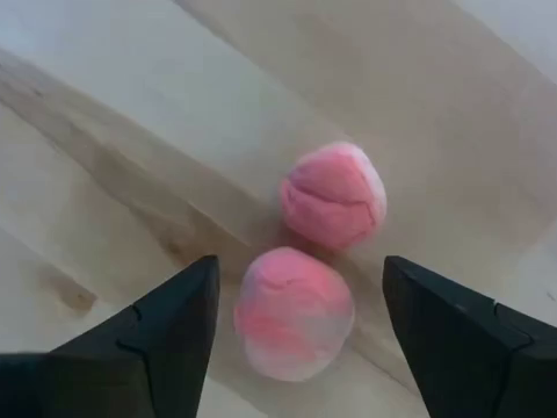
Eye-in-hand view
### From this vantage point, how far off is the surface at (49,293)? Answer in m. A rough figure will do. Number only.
0.12

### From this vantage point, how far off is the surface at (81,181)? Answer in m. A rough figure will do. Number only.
0.12

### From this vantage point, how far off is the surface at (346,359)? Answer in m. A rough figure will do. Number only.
0.12

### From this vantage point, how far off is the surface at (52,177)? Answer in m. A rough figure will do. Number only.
0.12

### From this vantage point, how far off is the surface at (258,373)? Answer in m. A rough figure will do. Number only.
0.12

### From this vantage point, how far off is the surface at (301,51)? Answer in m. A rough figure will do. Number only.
0.11

